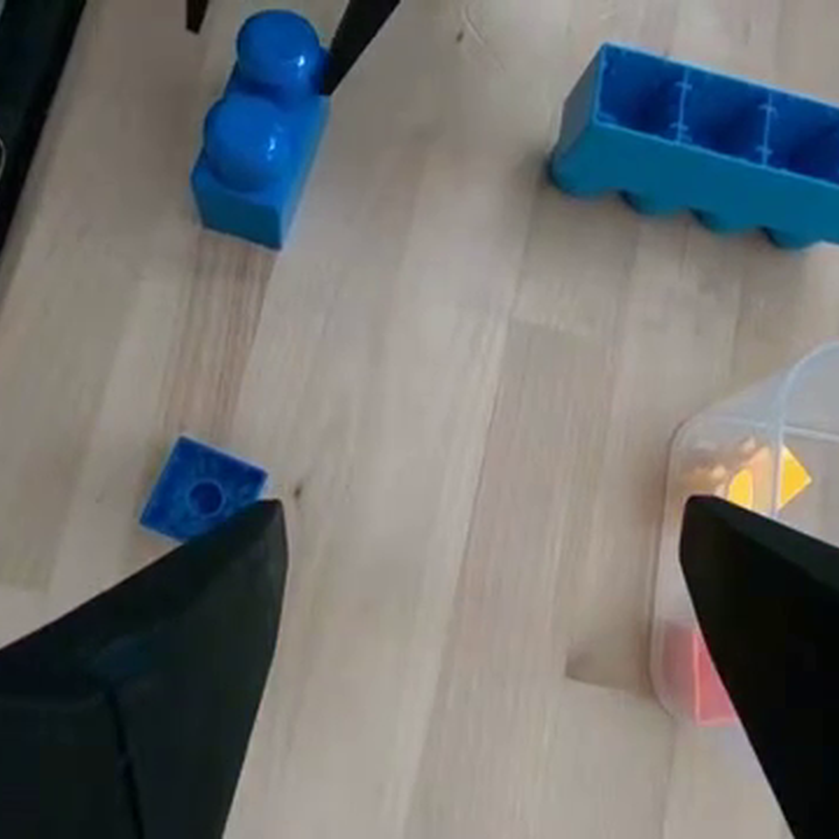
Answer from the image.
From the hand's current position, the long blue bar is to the right.
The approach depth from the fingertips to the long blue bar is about 0.189 meters.
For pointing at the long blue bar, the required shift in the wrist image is up.
